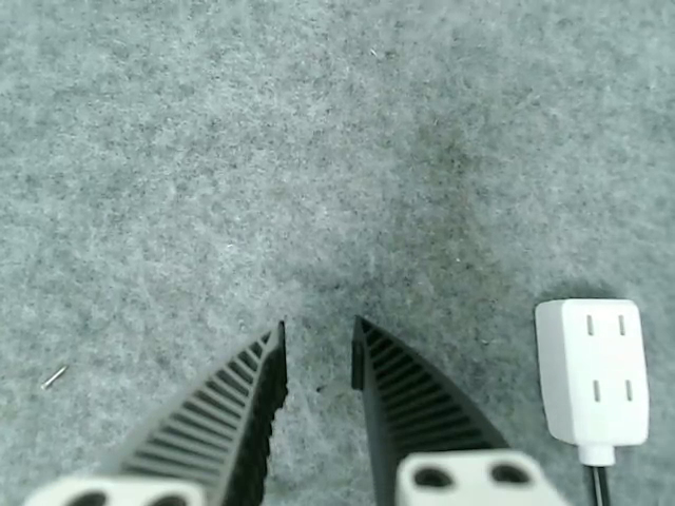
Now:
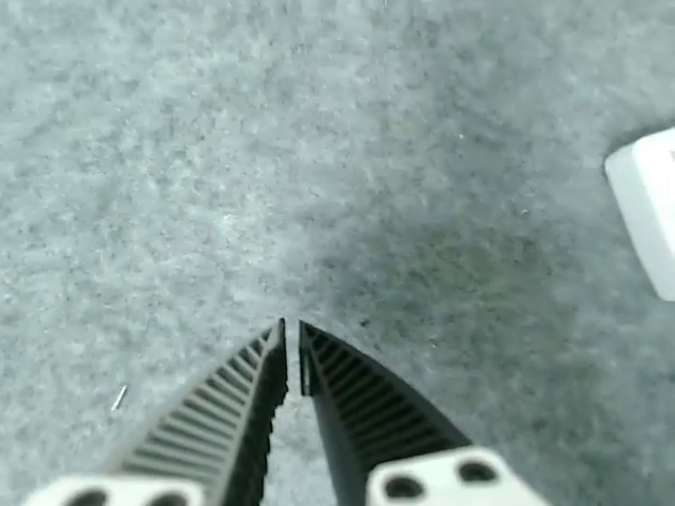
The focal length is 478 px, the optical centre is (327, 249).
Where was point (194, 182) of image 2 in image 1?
[212, 198]
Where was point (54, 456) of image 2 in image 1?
out of view
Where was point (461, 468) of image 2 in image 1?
on the gripper
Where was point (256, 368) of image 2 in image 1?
on the gripper
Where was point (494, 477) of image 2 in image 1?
on the gripper
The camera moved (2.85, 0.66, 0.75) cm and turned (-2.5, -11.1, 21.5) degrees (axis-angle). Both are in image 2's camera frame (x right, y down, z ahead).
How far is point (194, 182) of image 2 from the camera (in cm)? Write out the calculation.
Same point in image 1: (212, 198)
Lens distortion: small
Without the rotation = (212, 198) rotated by (2.5, 11.1, -21.5) degrees = (290, 207)
Disparity in x = 290 - 194 = 96 px
Pixels from centre = 290 - 327 = -37 px
Depth = (focal length · move right - pixels from centre · move ahead) / disparity = (478 · 2.85 - (-37) · 0.75) / 96 = (1362.3 - (-27.75)) / 96 = 1390.05 / 96 = 14.5 cm
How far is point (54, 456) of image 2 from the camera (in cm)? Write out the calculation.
Same point in image 1: out of view, so can't triangulate
Depth ≈ 15.4 cm
